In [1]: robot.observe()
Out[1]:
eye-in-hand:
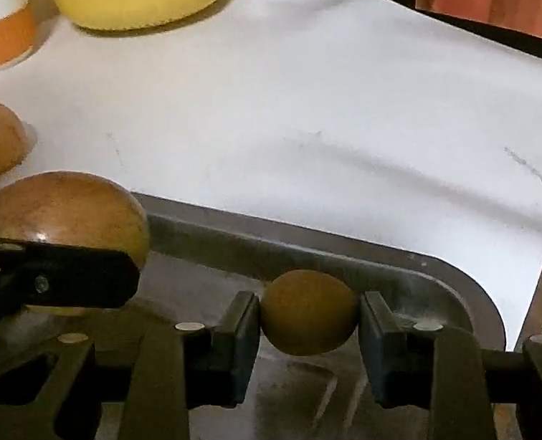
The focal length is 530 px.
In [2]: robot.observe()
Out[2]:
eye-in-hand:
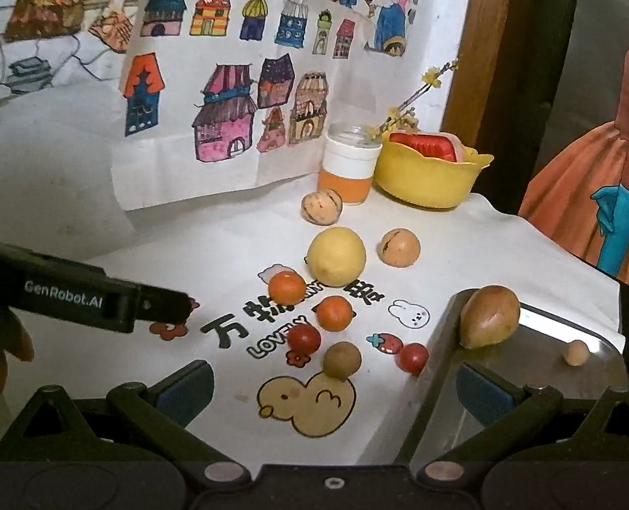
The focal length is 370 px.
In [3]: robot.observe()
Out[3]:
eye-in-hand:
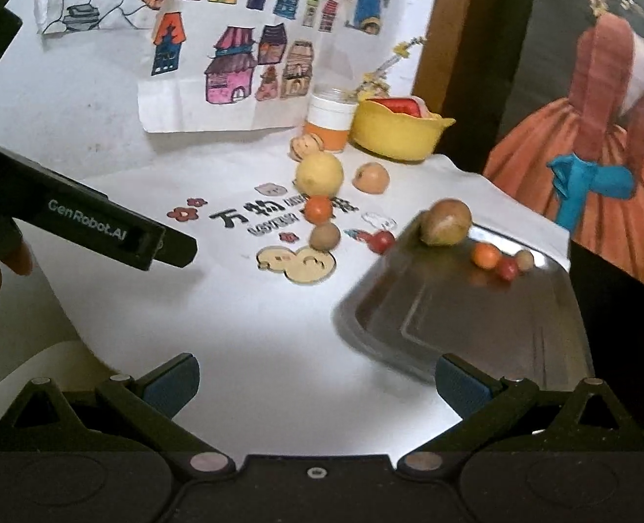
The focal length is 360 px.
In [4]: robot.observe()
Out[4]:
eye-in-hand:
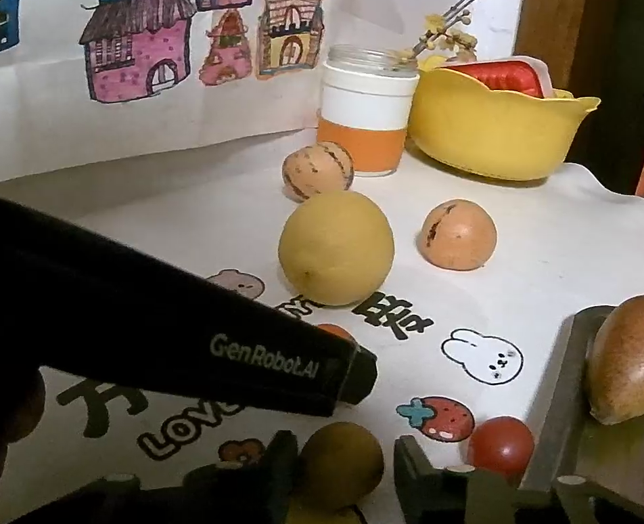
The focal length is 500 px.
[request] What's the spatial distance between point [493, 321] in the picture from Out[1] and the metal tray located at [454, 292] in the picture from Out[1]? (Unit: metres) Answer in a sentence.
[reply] I get 0.019 m.
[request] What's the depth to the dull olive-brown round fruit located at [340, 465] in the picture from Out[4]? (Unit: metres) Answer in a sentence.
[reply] Its depth is about 0.141 m.
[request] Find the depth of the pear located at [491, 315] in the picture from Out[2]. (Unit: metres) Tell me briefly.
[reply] 0.297 m, roughly.
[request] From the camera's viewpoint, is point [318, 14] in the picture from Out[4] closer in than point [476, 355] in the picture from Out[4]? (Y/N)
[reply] N
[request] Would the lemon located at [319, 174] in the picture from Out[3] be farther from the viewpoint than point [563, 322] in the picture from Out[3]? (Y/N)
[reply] Y
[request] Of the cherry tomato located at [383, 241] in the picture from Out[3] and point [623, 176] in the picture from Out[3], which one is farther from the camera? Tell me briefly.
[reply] Farther: point [623, 176] in the picture from Out[3]
